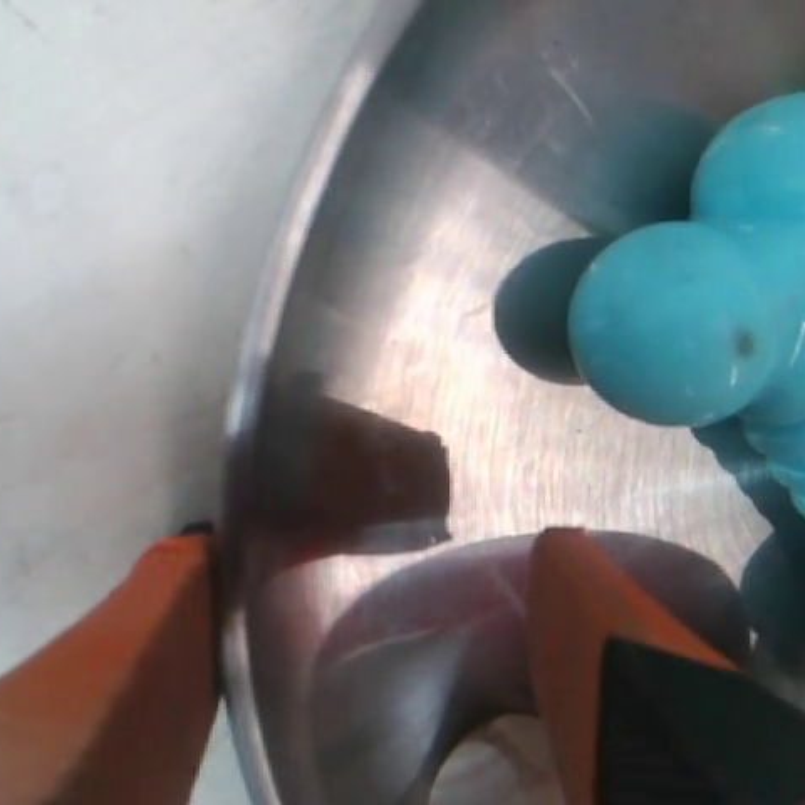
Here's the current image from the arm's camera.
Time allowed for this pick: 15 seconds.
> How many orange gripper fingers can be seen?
Two
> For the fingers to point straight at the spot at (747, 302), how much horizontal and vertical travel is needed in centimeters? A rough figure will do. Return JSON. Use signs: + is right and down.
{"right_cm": 5, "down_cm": -4}
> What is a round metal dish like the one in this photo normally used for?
Holding or serving food
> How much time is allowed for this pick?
The pick is allowed 15 seconds.
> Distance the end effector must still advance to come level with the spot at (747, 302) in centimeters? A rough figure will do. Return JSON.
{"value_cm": 1}
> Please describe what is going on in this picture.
A gripper with orange fingertips is reaching over the rim of a shiny metal dish on a pale surface. A glossy turquoise object with rounded, bulging ends is in the dish at the right, partly out of the frame. Dark shadows and reflections show on the metal.
